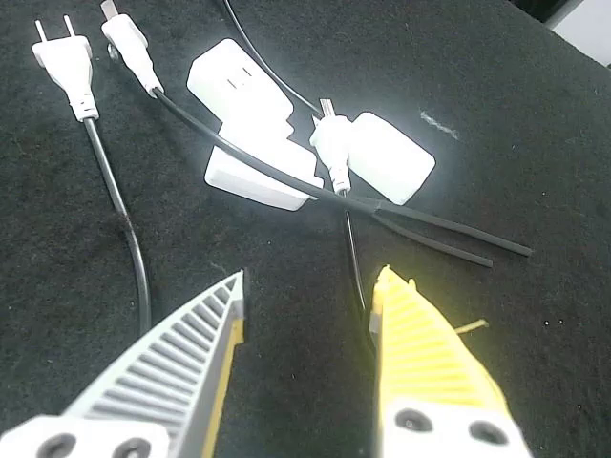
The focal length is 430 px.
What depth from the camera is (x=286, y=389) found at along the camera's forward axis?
182mm

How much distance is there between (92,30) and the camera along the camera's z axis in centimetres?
21.9

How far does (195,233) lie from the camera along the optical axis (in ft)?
0.642

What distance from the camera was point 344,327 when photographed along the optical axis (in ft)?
0.656

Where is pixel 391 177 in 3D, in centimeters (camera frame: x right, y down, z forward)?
(5.0, -2.3, 22.1)

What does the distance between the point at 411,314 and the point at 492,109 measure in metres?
0.226

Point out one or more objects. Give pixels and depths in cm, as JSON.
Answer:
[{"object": "two-prong plug", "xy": [62, 52], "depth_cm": 19.6}]

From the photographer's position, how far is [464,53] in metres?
0.303

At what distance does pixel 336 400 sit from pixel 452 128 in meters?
0.179

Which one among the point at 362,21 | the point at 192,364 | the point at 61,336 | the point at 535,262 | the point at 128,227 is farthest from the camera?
the point at 362,21

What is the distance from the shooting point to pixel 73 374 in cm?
16.1

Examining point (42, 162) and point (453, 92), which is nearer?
point (42, 162)

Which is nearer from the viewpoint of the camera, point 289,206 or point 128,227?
point 128,227

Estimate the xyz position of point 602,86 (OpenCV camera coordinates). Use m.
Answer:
(0.246, -0.109, 0.345)

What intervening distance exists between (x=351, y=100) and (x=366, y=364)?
14.7cm

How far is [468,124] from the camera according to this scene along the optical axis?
27.8 cm

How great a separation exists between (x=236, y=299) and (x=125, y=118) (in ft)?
0.425

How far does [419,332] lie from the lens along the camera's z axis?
108 millimetres
